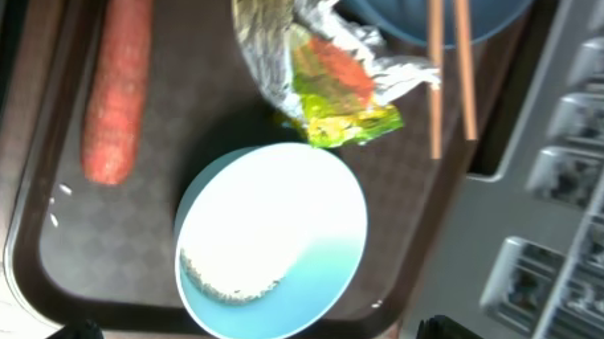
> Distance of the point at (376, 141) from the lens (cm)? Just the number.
32.0
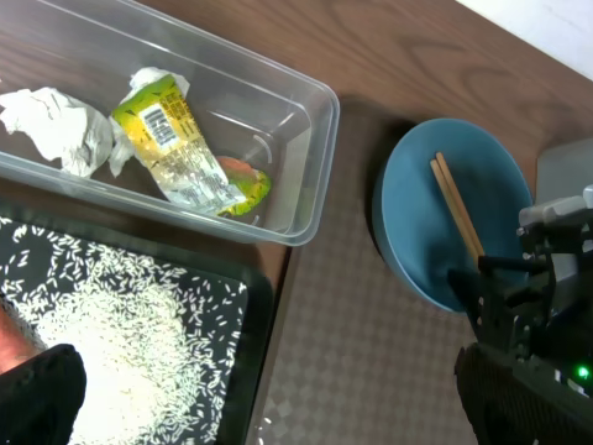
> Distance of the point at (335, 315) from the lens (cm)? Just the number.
39.6
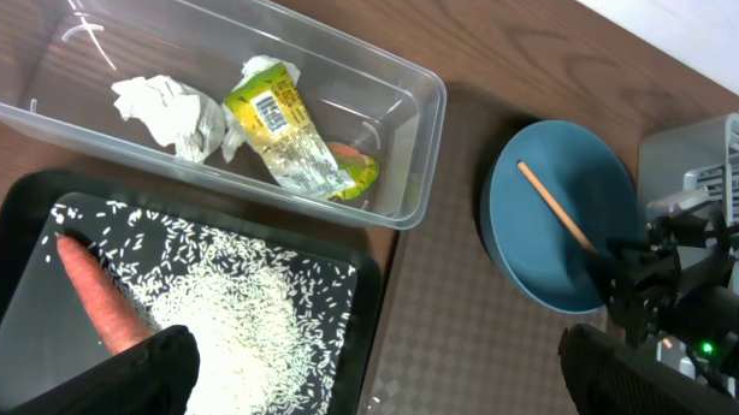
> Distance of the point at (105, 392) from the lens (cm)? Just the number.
6.6
